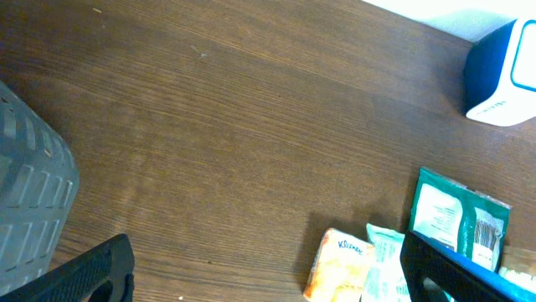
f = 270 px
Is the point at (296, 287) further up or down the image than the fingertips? down
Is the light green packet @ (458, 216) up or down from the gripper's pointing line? down
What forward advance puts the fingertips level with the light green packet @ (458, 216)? 201 mm
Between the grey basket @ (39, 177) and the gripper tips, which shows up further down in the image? the gripper tips
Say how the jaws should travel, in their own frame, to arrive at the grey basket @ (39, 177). 157 mm to the left; 25 mm down; 87 mm forward
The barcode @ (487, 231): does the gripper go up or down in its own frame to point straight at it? down
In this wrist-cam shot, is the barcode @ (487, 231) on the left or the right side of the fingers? right
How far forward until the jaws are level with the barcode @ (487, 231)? 194 mm
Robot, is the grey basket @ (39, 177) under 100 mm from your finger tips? no
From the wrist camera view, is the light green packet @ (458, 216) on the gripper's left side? no
